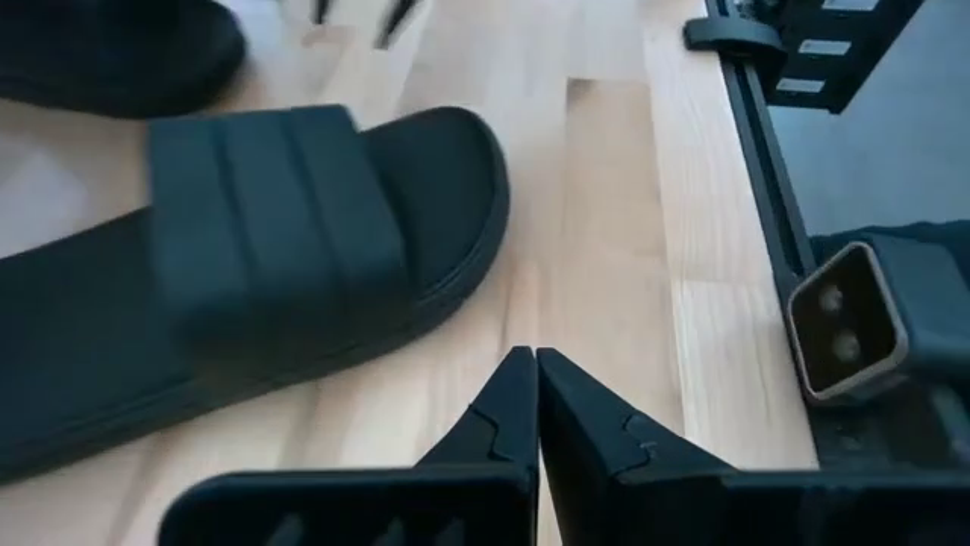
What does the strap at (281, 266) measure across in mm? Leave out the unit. 74
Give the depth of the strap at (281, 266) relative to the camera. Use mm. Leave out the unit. 153
